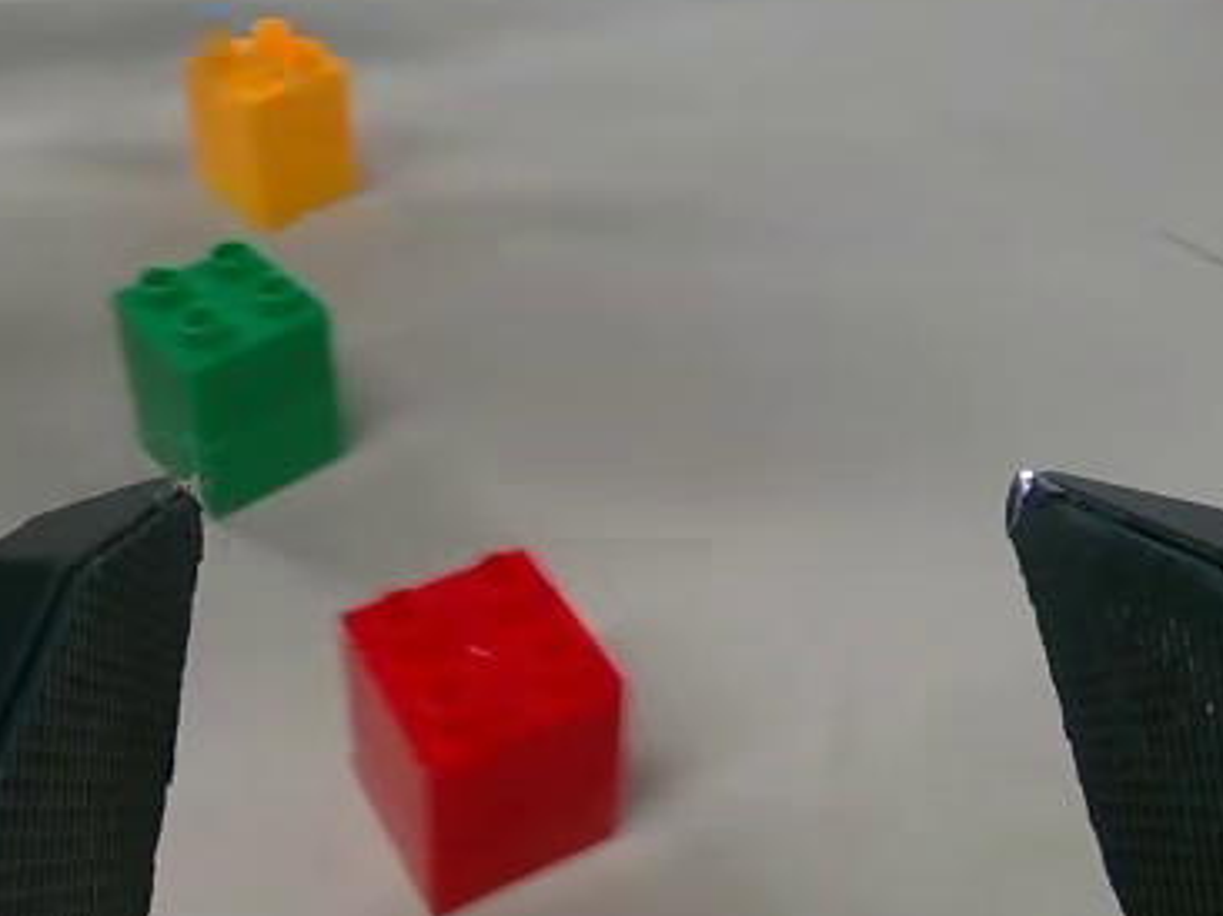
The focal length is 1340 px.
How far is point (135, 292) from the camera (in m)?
0.247
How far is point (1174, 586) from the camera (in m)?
0.078
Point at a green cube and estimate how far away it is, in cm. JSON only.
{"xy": [235, 369], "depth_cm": 24.1}
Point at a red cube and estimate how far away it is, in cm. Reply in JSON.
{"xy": [489, 723], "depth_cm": 17.5}
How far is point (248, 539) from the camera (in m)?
0.252
